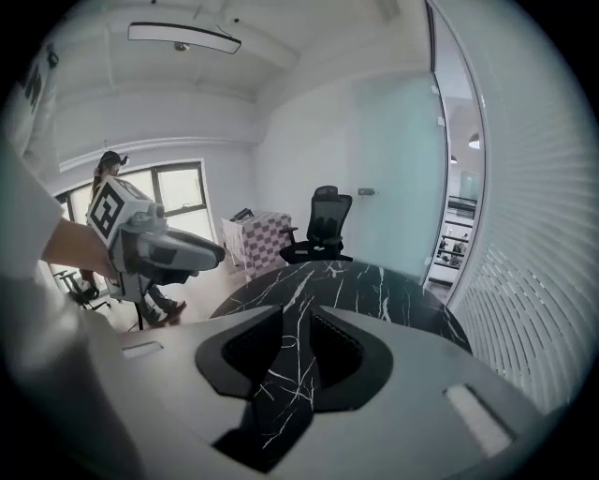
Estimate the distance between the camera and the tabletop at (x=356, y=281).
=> 0.54m, roughly.
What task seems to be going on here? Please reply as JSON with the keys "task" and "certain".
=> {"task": "someone seems to be using hand-held grippers at a table, perhaps to record a demonstration, but no object is clearly being handled", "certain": false}
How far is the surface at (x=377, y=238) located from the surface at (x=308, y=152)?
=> Somewhere around 1.56m.
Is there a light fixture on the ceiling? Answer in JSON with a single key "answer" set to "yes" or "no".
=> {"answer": "yes"}
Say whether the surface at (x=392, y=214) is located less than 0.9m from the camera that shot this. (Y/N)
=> N
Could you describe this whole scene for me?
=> This is a fisheye view of a bright, white-walled room with a round black table with white marble-like veins in front of the camera and a black office chair behind it. At the left, an arm reaches in with a gripper-like device bearing a black-and-white marker, and a person in a dark cap is in the background near the windows. A frosted glass panel and white blinds are on the right.
